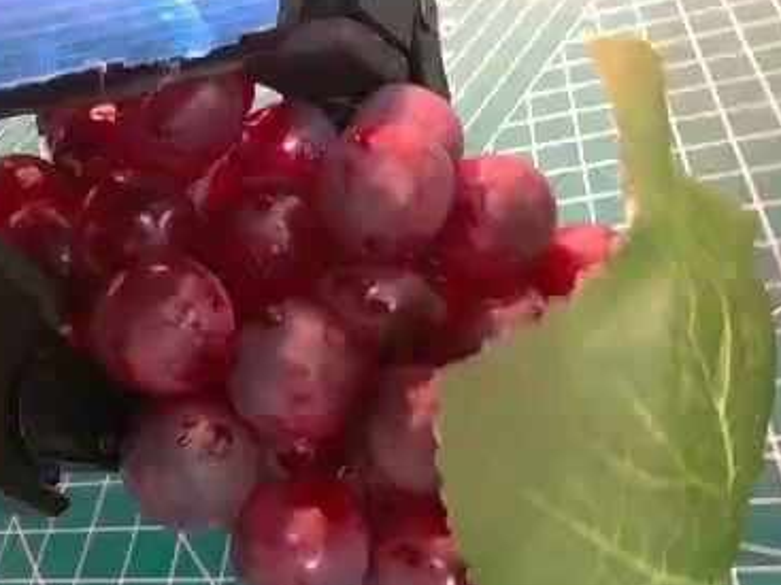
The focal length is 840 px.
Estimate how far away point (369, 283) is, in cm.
11.4
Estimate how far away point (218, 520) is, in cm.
11.1
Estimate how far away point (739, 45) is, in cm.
19.9
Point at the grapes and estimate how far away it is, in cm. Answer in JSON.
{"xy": [298, 341], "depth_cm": 10.9}
